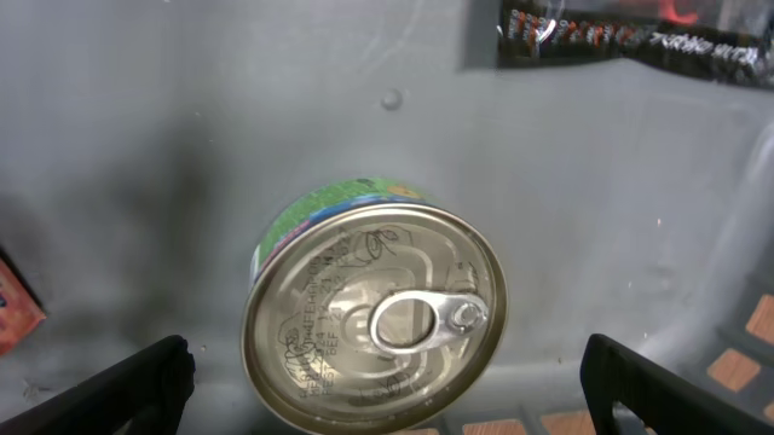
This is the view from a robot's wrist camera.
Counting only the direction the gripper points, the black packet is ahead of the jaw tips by 5.8 centimetres.
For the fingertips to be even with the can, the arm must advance 1.4 centimetres.
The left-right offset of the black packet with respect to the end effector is 4.9 centimetres to the right.
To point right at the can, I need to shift 0.2 centimetres to the left and 0.4 centimetres up.
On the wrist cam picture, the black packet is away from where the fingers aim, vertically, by 7.0 centimetres up.
